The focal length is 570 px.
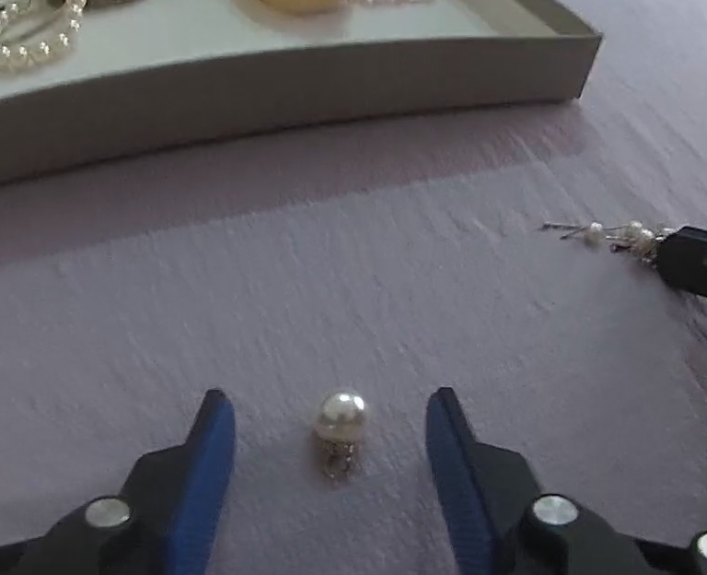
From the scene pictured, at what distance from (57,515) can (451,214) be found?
0.143 metres

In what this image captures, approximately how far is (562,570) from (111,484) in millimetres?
96

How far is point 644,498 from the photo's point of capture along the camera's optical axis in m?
0.128

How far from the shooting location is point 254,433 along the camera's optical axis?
0.128 meters

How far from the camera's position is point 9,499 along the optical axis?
10.6 centimetres

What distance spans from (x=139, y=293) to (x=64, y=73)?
0.127 metres

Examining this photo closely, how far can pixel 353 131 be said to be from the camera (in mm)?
201

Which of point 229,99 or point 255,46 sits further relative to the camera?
point 255,46

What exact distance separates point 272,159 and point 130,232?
54 millimetres

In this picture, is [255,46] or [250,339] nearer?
[250,339]

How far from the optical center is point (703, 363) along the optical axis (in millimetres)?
157

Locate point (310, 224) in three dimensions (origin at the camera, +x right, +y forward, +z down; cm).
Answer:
(-1.3, 17.0, -1.9)

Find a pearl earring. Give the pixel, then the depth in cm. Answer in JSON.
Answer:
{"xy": [340, 420], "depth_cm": 12.3}

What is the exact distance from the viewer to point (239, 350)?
5.53 inches

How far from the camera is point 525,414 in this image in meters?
0.140

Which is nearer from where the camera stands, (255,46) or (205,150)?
(205,150)

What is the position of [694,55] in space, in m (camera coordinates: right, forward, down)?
(0.242, 0.321, -0.159)

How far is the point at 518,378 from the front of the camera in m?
0.147
